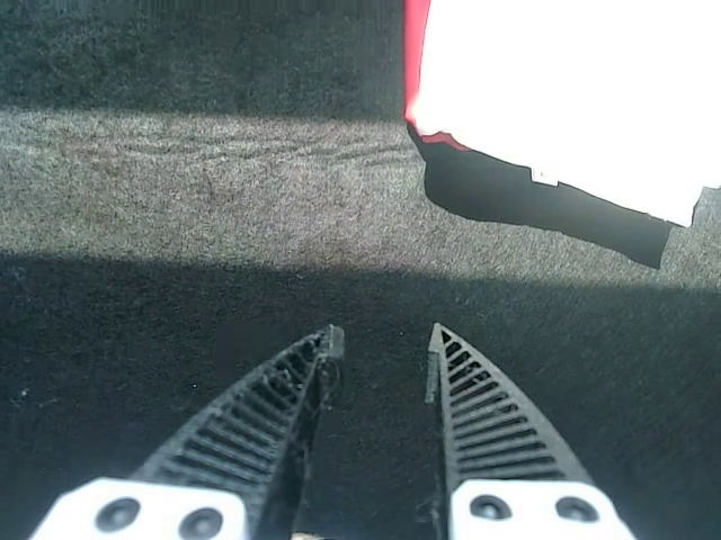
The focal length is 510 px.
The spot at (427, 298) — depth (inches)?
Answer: approx. 11.1 in
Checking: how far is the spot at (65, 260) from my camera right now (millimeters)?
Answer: approx. 272 mm
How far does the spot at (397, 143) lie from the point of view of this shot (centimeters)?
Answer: approx. 28.4 cm
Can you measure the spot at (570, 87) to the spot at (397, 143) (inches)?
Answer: approx. 3.5 in
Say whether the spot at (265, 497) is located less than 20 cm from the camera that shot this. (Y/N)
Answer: Y
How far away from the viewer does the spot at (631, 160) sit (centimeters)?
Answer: approx. 24.5 cm
